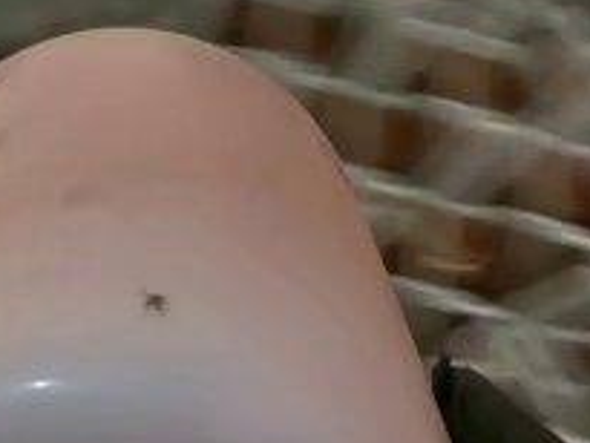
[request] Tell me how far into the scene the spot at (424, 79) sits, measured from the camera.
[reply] About 393 millimeters
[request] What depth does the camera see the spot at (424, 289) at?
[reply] About 374 millimeters
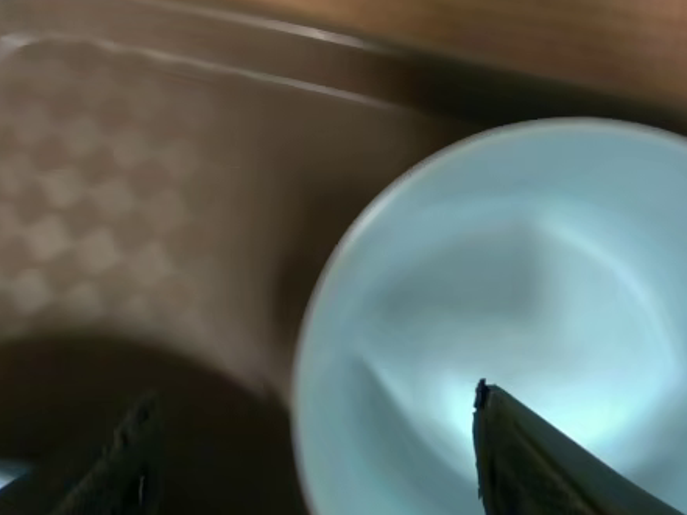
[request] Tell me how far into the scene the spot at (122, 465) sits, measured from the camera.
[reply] About 79 millimeters
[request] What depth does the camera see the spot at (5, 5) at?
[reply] About 163 millimeters
